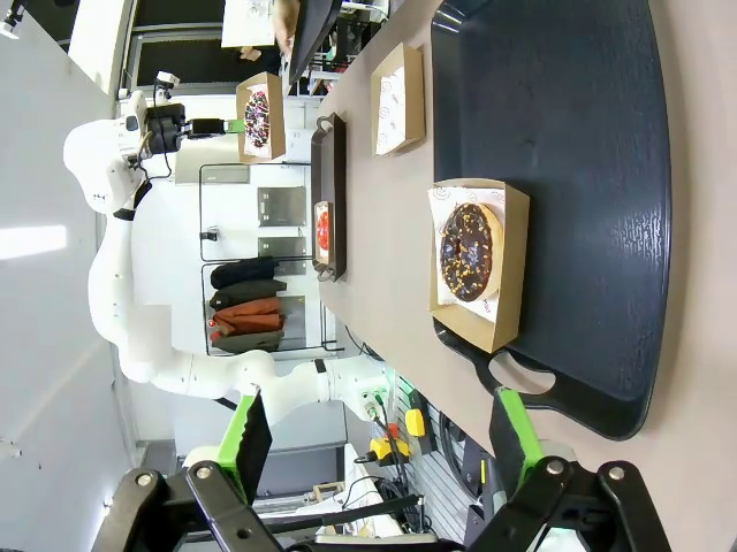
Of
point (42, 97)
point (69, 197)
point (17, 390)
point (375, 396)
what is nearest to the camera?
point (375, 396)

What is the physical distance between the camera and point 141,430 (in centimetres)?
377.9

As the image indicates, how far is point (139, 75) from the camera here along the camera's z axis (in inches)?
133.23

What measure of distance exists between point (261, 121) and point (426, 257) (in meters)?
0.334

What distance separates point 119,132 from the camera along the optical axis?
55.8 centimetres

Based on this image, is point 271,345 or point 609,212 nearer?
point 609,212

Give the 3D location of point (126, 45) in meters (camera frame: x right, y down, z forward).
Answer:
(-2.420, -2.388, 3.160)

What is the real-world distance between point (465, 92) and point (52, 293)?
2991 millimetres

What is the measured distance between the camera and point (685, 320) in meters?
0.199

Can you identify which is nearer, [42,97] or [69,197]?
[42,97]

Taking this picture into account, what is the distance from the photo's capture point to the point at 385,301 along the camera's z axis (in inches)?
27.92

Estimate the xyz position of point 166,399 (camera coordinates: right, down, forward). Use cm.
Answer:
(-208.1, 117.1, 382.5)

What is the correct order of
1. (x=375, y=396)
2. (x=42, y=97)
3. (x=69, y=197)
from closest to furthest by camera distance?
(x=375, y=396), (x=42, y=97), (x=69, y=197)

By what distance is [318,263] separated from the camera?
110.0 cm

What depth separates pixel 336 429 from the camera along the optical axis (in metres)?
4.689

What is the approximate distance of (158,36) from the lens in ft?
10.849

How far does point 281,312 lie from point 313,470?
6.621ft

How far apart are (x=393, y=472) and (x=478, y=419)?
690mm

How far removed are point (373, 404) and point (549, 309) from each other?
824mm

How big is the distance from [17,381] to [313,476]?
144.75 inches

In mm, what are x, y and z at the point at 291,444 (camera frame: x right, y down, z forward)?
(-896, 1837, 4527)

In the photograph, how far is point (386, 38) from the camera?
2.049 ft
